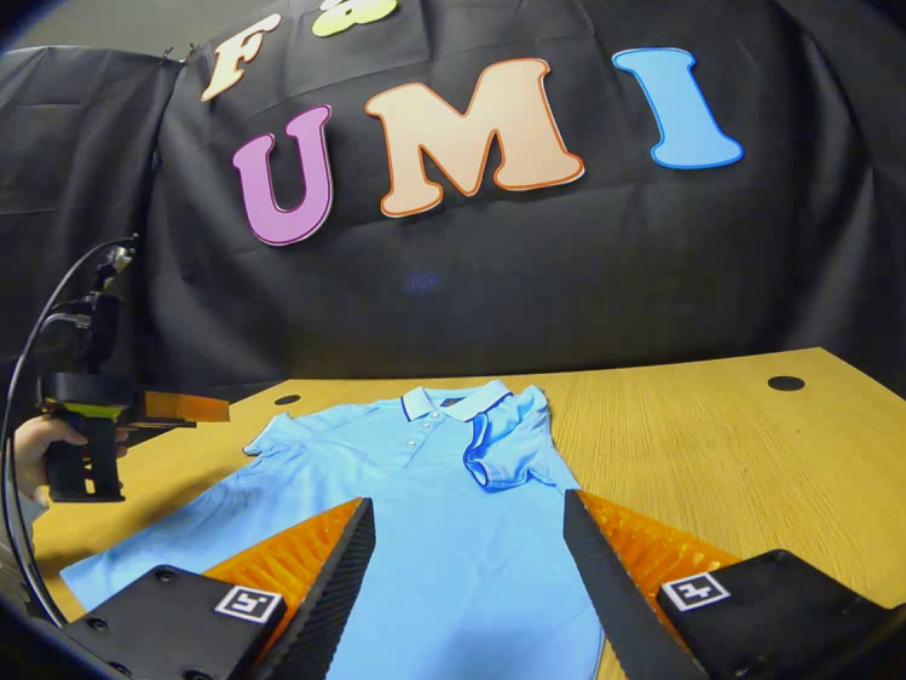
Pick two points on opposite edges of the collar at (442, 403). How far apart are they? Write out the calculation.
Actual size ≈ 14.6 cm
Endpoints: (403, 407), (502, 398)
Size in the image = √((502 − 403)² + (407 − 398)²) = 99 px
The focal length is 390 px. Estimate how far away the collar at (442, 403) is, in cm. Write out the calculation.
Depth = focal length × actual size ÷ size in the image = 390 × 14.6 ÷ 99 = 57.5 cm
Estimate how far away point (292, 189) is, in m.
0.688
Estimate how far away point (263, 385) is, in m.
0.833
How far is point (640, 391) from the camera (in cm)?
50.5
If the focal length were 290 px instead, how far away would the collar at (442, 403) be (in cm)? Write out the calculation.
Depth = focal length × actual size ÷ size in the image = 290 × 14.6 ÷ 99 = 42.8 cm
